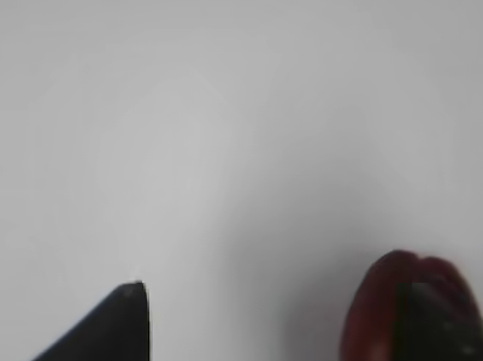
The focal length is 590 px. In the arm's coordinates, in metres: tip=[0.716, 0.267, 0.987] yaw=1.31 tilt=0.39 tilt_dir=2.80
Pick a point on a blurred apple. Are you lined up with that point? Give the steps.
Blurred apple: pixel (378, 319)
Where the gripper would land: (252, 240)
Gap right in the picture: about 0.060 m
Gap up in the picture: about -0.032 m
Picture right, in the arm's axes = (cos(yaw), sin(yaw)) = (cos(1.31), sin(1.31)) = (0.258, 0.966)
Picture up, in the arm's axes = (-sin(yaw), cos(yaw)) = (-0.966, 0.258)
Move = gap right * picture right + gap up * picture up = 0.060 * (0.258, 0.966) + (-0.032) * (-0.966, 0.258) = (0.046, 0.050) m
Target = tip + move = (0.716, 0.267) + (0.046, 0.050) = (0.762, 0.317) m
Distance to move = sqrt(0.046^2 + 0.050^2) = 0.068 m
Lined up (within 0.02 m)? 0.068 >= 0.02, so no
